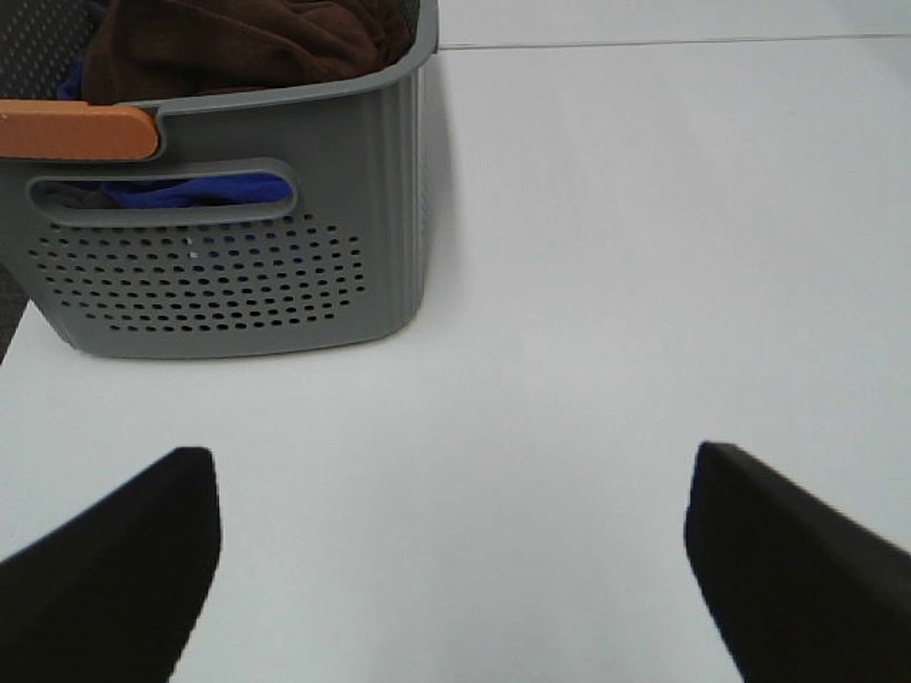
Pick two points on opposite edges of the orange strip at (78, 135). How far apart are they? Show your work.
Physical span ≈ 2.5 cm
Edge pixels: (78, 159), (80, 101)
Span in pixels = sqrt((80 - 78)^2 + (159 - 101)^2) = 58 px
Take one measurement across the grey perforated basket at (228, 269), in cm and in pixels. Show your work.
Physical span ≈ 23.4 cm
Edge pixels: (36, 305), (420, 157)
Span in pixels = sqrt((420 - 36)^2 + (305 - 157)^2) = 412 px
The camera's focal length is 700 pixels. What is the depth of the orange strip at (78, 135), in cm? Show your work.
Distance from the camera = focal length * physical span / span in pixels = 700 * 2.5 / 58 = 30.2 cm
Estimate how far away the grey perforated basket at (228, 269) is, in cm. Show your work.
Distance from the camera = focal length * physical span / span in pixels = 700 * 23.4 / 412 = 39.8 cm
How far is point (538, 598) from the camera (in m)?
0.347
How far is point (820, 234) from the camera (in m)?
0.514
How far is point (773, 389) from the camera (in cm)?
42.5
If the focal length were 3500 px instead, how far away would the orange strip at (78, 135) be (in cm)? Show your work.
Distance from the camera = focal length * physical span / span in pixels = 3500 * 2.5 / 58 = 150.9 cm
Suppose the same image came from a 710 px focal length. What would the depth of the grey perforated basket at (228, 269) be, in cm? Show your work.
Distance from the camera = focal length * physical span / span in pixels = 710 * 23.4 / 412 = 40.3 cm
